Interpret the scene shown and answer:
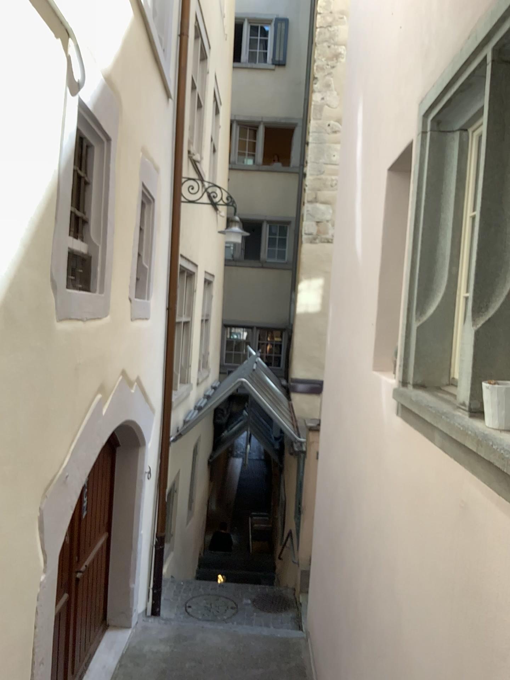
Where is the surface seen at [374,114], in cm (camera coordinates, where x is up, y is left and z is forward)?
(145, -77, 370)

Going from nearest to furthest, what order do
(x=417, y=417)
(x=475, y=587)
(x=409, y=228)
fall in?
(x=475, y=587)
(x=417, y=417)
(x=409, y=228)

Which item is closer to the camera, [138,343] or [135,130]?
[135,130]

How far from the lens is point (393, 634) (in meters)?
2.51

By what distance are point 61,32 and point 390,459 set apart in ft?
8.03

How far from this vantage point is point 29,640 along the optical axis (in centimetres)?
270

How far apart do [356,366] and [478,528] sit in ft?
7.84

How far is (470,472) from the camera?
1.73m

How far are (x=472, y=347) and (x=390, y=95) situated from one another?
198 centimetres

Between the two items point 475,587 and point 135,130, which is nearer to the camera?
point 475,587

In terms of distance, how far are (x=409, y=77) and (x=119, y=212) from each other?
6.76ft

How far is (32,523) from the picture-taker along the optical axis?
2584 mm

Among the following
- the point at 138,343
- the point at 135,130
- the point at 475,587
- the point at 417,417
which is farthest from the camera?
the point at 138,343

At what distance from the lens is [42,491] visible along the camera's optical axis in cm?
270

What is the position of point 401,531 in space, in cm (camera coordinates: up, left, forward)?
(-85, -64, 251)

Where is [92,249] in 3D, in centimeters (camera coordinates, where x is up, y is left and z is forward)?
(53, 98, 342)

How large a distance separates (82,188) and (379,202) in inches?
68.2

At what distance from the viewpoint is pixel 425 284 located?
2.65 m

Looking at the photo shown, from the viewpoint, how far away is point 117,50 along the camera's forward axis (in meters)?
3.41

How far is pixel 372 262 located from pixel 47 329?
199cm

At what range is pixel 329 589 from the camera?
4395 millimetres

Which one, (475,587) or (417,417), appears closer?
(475,587)

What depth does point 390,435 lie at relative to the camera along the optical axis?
278 cm
